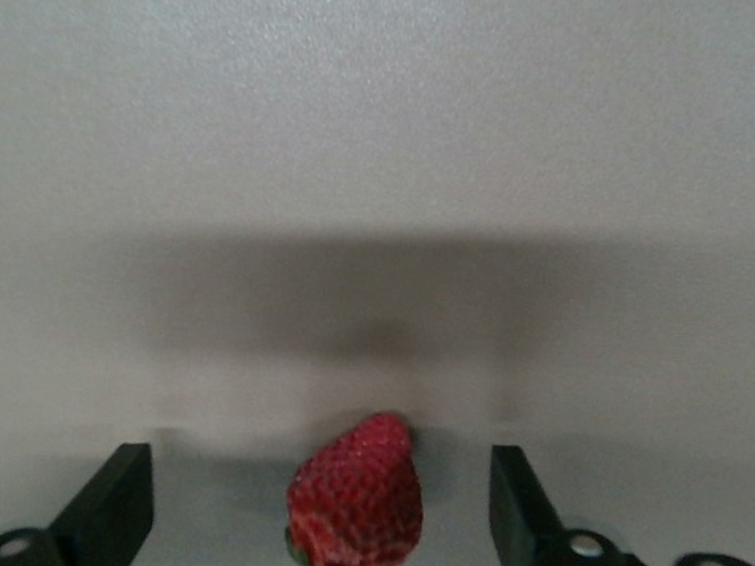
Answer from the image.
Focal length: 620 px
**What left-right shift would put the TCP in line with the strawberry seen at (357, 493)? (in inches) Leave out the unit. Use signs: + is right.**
0.4

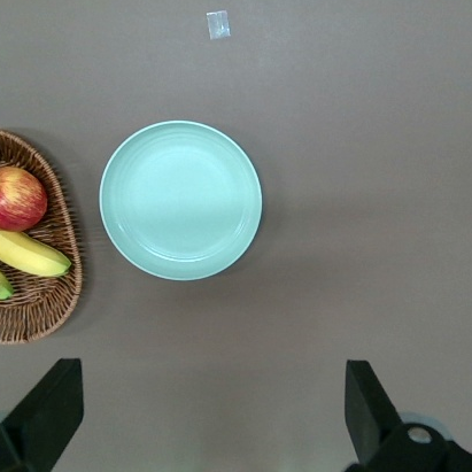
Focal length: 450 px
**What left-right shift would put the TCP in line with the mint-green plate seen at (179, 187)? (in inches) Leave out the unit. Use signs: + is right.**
-2.8

